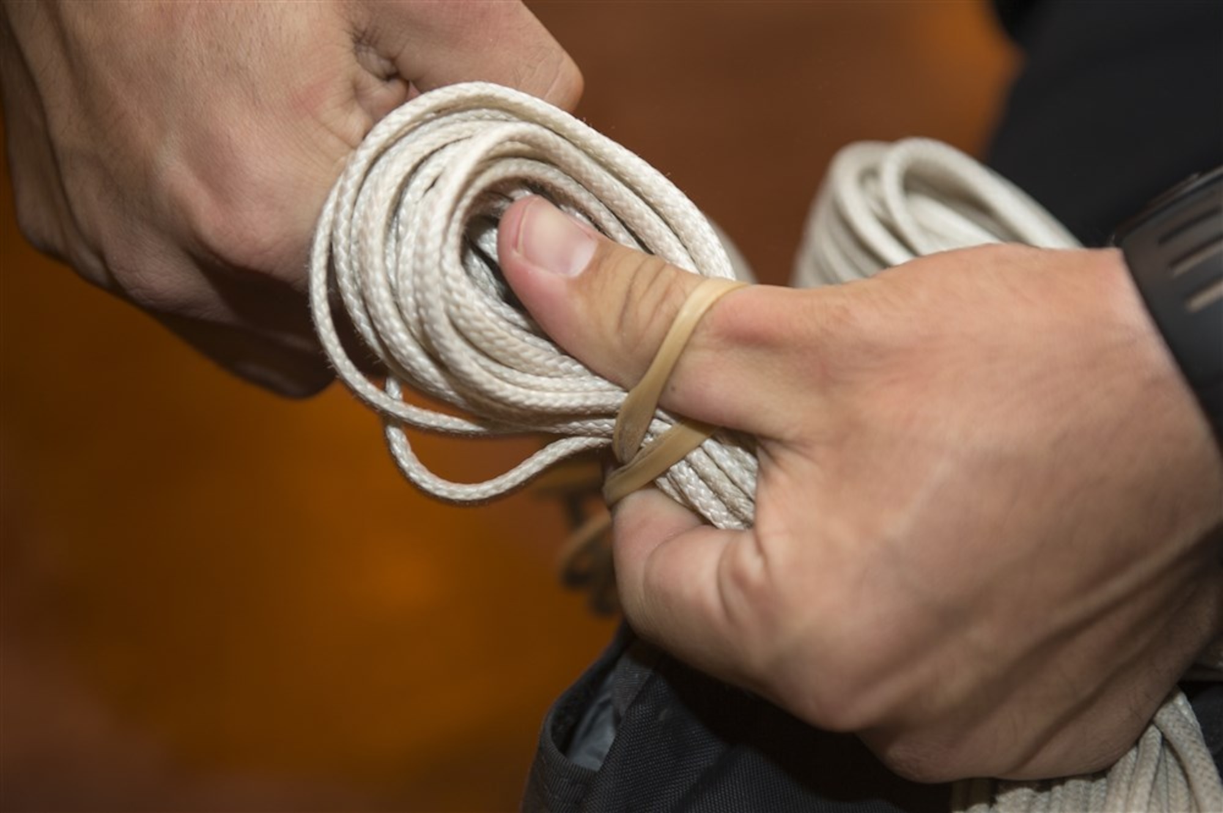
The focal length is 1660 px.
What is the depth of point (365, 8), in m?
0.351
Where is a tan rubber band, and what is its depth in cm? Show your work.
Location: (647, 402)
Edge pixels: (615, 502), (710, 277)
Span in the image = sqrt((710 - 615)^2 + (502 - 277)^2) = 244 px
True span ≈ 4.8 cm
Depth = focal length * true span / span in the image = 1660 * 4.8 / 244 = 32.7 cm
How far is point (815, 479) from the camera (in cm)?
30.3
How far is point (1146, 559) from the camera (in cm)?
31.0
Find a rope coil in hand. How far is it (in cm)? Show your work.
Location: (461, 292)
Edge pixels: (373, 131), (721, 527)
Span in the image = sqrt((721 - 373)^2 + (527 - 131)^2) = 527 px
True span ≈ 10.5 cm
Depth = focal length * true span / span in the image = 1660 * 10.5 / 527 = 33.1 cm
